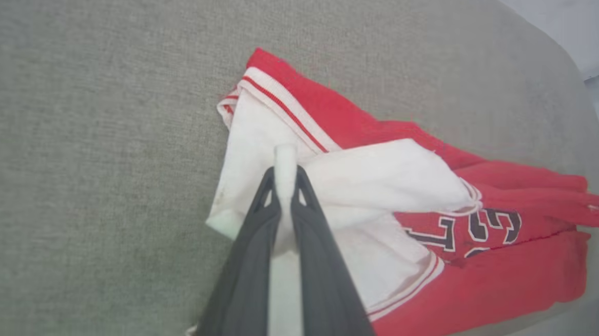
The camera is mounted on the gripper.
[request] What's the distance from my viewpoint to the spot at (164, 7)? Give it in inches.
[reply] Estimated at 6.1 in.
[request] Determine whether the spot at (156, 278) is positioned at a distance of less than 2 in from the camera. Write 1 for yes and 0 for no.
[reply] 0
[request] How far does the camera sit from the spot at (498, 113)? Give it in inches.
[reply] Somewhere near 11.0 in.
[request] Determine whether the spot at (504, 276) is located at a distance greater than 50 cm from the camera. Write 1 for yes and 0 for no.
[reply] 0
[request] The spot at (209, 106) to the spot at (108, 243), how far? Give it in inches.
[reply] Estimated: 3.6 in.
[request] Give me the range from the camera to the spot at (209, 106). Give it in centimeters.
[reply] Close to 15.4 cm.
